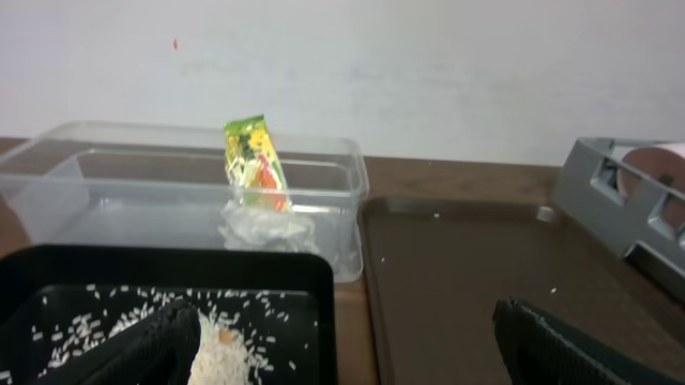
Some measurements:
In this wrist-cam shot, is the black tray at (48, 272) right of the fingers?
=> no
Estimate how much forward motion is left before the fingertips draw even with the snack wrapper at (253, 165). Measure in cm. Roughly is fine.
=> about 27 cm
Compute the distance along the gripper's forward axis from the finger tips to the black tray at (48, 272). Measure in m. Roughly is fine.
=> about 0.17 m
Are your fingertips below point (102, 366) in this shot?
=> no
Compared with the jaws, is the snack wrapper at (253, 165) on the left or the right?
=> left
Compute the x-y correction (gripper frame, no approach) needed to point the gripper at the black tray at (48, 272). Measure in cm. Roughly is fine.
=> 26 cm left; 12 cm down
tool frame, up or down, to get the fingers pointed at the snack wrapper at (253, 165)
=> down
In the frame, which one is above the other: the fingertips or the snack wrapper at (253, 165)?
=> the snack wrapper at (253, 165)
